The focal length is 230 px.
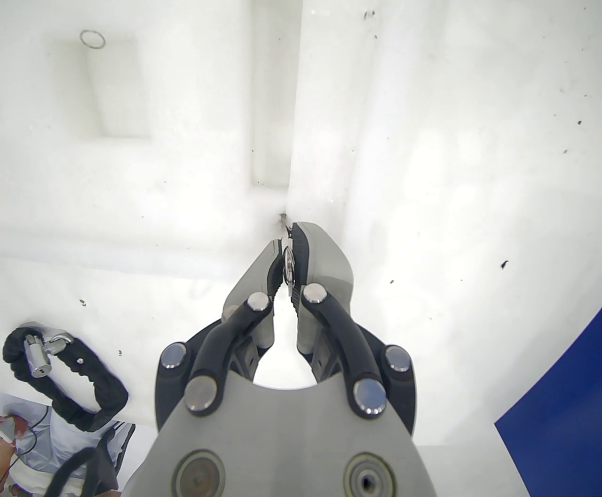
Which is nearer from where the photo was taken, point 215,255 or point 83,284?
point 215,255

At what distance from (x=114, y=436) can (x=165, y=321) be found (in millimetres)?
690

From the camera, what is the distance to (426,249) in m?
0.171

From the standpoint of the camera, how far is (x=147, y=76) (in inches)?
4.98

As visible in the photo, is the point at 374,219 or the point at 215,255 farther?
the point at 215,255

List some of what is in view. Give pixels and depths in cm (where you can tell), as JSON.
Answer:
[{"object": "small metal ring", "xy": [92, 39]}, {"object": "key", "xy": [287, 269], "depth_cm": 11.6}]

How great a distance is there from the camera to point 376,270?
183 millimetres

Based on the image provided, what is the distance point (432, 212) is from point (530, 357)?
0.240m

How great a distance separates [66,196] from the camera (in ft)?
0.542

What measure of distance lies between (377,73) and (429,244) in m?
0.122

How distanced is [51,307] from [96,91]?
23.8 cm

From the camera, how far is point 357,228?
16.6 centimetres

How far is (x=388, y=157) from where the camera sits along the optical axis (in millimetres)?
140

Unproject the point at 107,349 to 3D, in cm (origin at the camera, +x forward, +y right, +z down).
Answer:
(25.8, -22.2, 13.0)

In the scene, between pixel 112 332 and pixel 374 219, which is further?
pixel 112 332

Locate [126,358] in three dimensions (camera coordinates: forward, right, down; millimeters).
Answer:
(264, -203, 143)

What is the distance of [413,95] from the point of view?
0.402 ft

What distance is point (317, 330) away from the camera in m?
0.084
